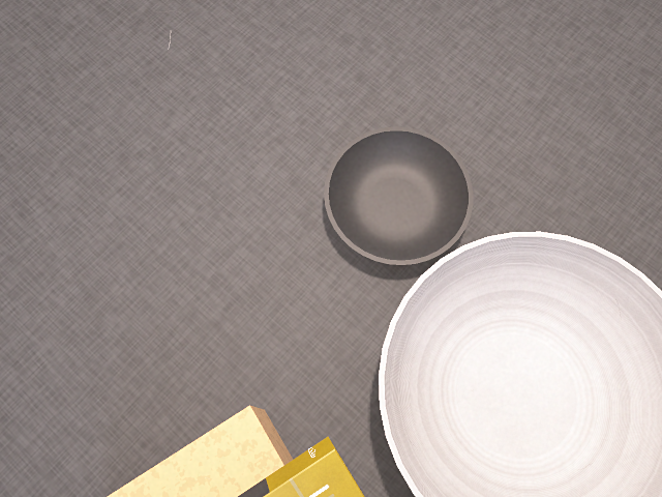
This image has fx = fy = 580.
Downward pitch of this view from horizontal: 73°
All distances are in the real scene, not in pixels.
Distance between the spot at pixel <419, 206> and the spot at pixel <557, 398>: 147mm
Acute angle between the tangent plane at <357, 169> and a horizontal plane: 41°
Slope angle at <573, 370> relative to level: 9°
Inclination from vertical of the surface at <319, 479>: 61°
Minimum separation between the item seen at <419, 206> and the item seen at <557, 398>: 19mm
